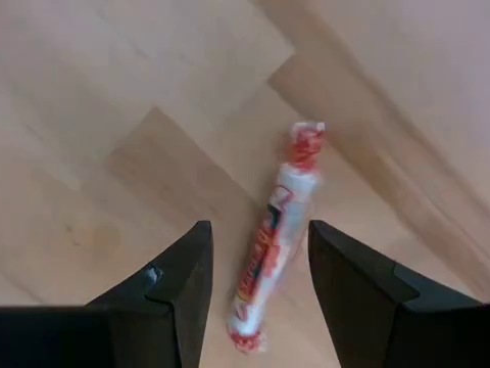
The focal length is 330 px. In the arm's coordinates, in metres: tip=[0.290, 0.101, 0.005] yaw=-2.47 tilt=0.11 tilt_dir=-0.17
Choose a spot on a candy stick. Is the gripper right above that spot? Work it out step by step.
Candy stick: at (272, 245)
Going straight down, the gripper lands at: (268, 229)
Error right in the image ≈ 0.001 m
Error up in the image ≈ -0.006 m
Image right, in the arm's axes = (cos(yaw), sin(yaw)) = (cos(-2.47), sin(-2.47)) = (-0.783, -0.622)
Image up, in the arm's axes = (-sin(yaw), cos(yaw)) = (0.622, -0.783)
Move = error right × image right + error up × image up = 0.001 × (-0.783, -0.622) + (-0.006) × (0.622, -0.783) = (-0.005, 0.004) m
New position = tip + move = (0.290, 0.101) + (-0.005, 0.004) = (0.285, 0.105) m
Length of the move = √((-0.005)² + 0.004²) = 0.006 m
Lined up (within 0.02 m)? 0.006 < 0.02, so yes
